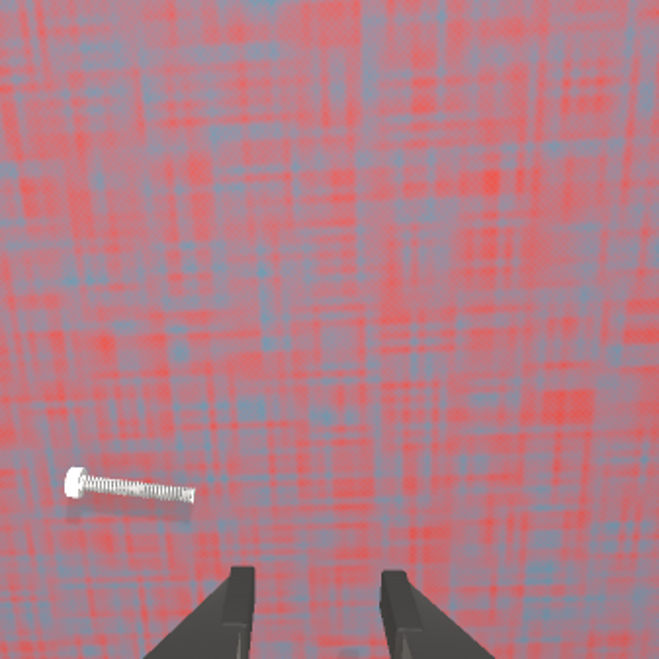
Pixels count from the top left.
how far away is the bolt near (122, 487) from the camera in this shot
Answer in cm. Just the number. 15.4
Which has the larger distance to the camera, the spot at pixel (239, 69) or the spot at pixel (478, 591)? spot at pixel (478, 591)
I'd like the distance from the camera to the spot at pixel (173, 192). Answer in cm. Just the number. 14.7
